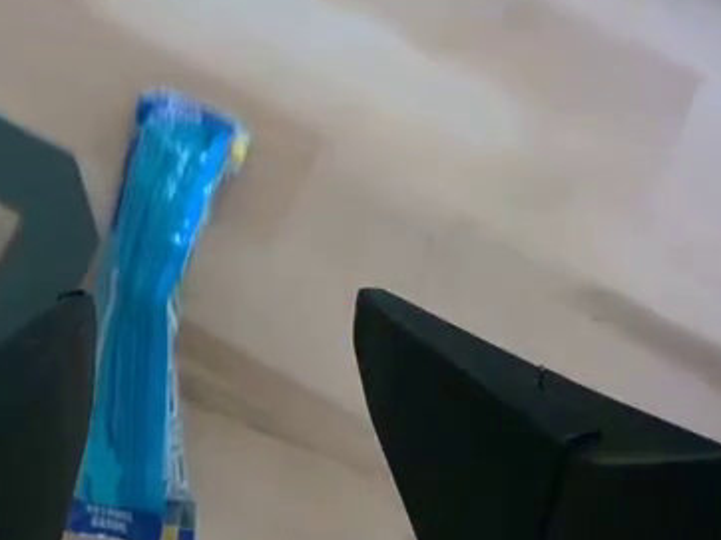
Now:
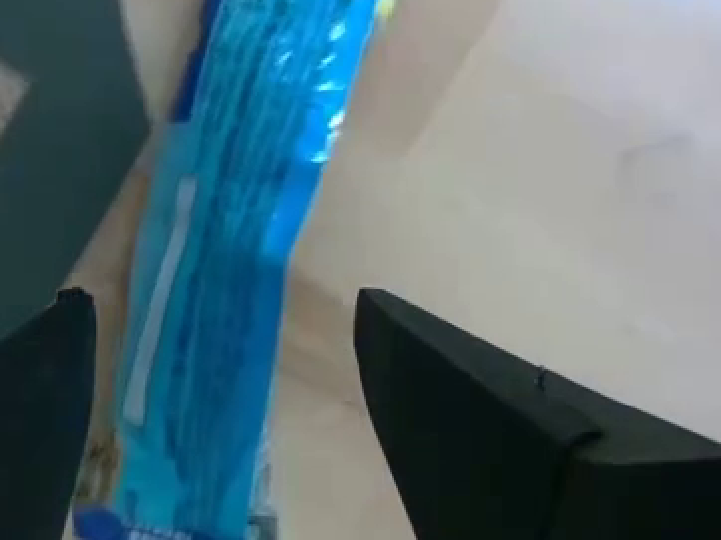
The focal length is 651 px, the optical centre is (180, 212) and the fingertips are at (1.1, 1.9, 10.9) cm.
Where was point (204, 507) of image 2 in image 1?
[135, 483]
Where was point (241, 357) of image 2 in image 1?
[145, 365]
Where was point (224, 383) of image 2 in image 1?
[136, 383]
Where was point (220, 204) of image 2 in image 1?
[132, 273]
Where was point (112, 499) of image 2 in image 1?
[77, 486]
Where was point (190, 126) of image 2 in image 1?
[117, 231]
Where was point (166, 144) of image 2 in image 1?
[107, 246]
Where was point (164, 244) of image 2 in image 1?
[105, 304]
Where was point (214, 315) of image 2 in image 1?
[130, 341]
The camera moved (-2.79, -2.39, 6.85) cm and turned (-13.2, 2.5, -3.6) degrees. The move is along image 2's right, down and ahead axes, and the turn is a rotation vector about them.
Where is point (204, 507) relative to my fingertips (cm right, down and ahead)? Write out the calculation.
Match in image 1: (135, 483)
Lens distortion: small
With the camera's turn undone = (135, 483) rotated by (13.2, -2.5, 3.6) degrees = (99, 317)
Shift in y = 317 - 507 = -190 px
Pixels from centre = 317 - 212 = 105 px
Depth = (focal length * move down - pixels from centre * move ahead) / shift = (651 * (-2.39) - 105 * 6.85) / (-190) = (-1555.89 - 719.25) / (-190) = -2275.14 / (-190) = 12.0 cm
Right of the camera = (x - centre x) * depth / focal length = (204 - 180) * 12.0 / 651 = 0.4 cm
Down from the camera = (y - centre y) * depth / focal length = (507 - 212) * 12.0 / 651 = 5.4 cm
From the fingertips = (right, down, depth) - fingertips = (0.4, 5.4, 12.0) - (1.1, 1.9, 10.9) = (-0.7, 3.5, 1.1) cm
Between the fingers? no
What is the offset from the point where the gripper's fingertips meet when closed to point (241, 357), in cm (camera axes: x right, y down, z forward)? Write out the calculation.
Match in image 1: (145, 365)
Lens distortion: small
With the camera's turn undone = (145, 365) rotated by (13.2, -2.5, 3.6) degrees = (113, 209)
Shift in y = 209 - 357 = -148 px
Pixels from centre = 209 - 212 = -3 px
Depth = (focal length * move down - pixels from centre * move ahead) / shift = (651 * (-2.39) - (-3) * 6.85) / (-148) = (-1555.89 - (-20.55)) / (-148) = -1535.34 / (-148) = 10.4 cm
Right of the camera = (x - centre x) * depth / focal length = (241 - 180) * 10.4 / 651 = 1.0 cm
Down from the camera = (y - centre y) * depth / focal length = (357 - 212) * 10.4 / 651 = 2.3 cm
From the fingertips = (right, down, depth) - fingertips = (1.0, 2.3, 10.4) - (1.1, 1.9, 10.9) = (-0.1, 0.4, -0.5) cm
Between the fingers? yes
